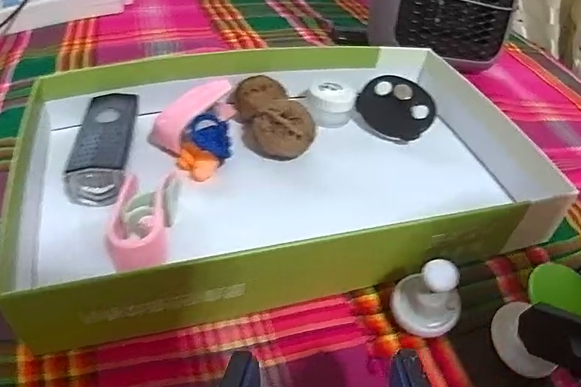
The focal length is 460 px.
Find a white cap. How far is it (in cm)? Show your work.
Location: (330, 100)
Edges: (305, 99), (352, 109)
Apparent span = sqrt((352 - 305)^2 + (109 - 99)^2) = 48 px
Physical span ≈ 2.6 cm
Distance from the camera = focal length * physical span / apparent span = 460 * 2.6 / 48 = 24.9 cm
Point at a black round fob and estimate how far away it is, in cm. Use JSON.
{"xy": [397, 107], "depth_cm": 24.8}
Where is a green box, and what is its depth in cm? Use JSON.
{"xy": [205, 294], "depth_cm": 14.6}
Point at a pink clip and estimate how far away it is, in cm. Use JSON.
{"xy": [141, 223], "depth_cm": 16.3}
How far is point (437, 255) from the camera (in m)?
0.180
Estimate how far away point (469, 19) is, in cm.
29.5
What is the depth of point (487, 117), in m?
0.240
